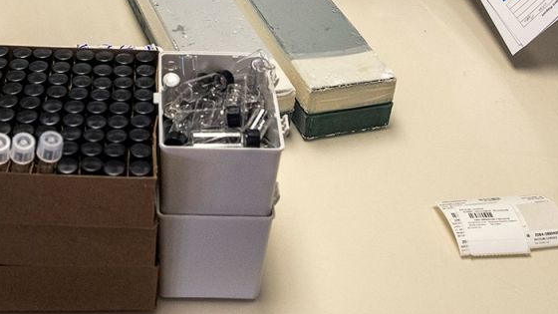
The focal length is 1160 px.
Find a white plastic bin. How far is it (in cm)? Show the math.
Position in the image: (216, 161)
Edges: (197, 53), (229, 213)
Size in the image = √((229 - 197)² + (213 - 53)²) = 163 px
Real size ≈ 12.9 cm
Distance = focal length · real size / size in the image = 1160 · 12.9 / 163 = 91.8 cm
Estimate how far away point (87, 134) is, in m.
0.924
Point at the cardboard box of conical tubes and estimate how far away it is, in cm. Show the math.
Position in the image: (70, 199)
Edges: (57, 309), (70, 49)
Size in the image = √((70 - 57)² + (309 - 49)²) = 260 px
Real size ≈ 20.8 cm
Distance = focal length · real size / size in the image = 1160 · 20.8 / 260 = 92.8 cm
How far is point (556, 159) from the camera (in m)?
1.129
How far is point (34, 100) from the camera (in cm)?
95.2
